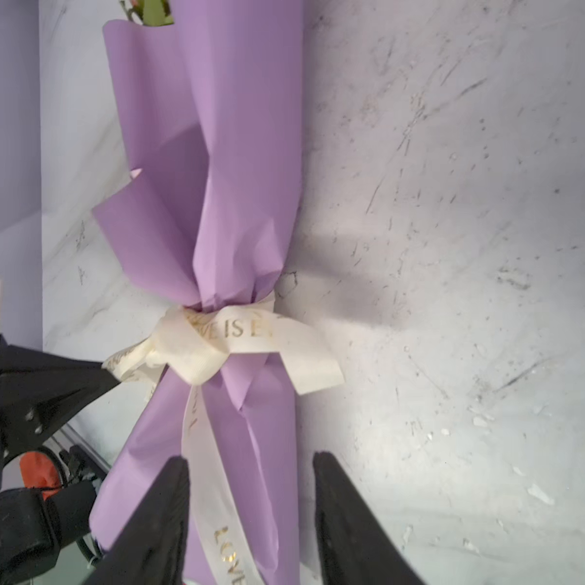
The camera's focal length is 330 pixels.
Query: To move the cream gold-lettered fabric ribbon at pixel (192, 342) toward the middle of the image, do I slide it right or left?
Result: right
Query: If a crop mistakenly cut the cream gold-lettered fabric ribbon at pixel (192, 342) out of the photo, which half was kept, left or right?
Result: right
